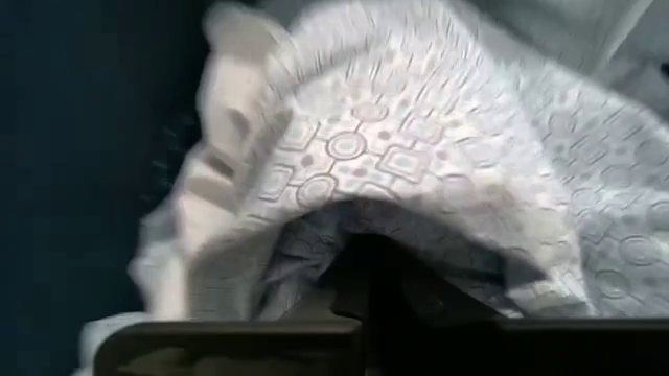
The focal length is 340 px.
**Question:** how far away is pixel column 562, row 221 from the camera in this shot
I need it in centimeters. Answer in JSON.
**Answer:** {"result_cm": 7.9}

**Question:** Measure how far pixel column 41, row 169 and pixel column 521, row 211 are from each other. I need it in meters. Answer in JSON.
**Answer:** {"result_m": 0.162}

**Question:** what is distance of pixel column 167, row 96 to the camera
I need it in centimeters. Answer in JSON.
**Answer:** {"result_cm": 16.5}

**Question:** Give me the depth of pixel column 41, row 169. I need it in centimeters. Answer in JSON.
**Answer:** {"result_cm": 12.6}

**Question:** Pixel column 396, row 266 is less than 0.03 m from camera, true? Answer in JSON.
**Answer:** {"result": false}

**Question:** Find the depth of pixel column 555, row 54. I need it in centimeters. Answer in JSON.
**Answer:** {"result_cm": 11.6}

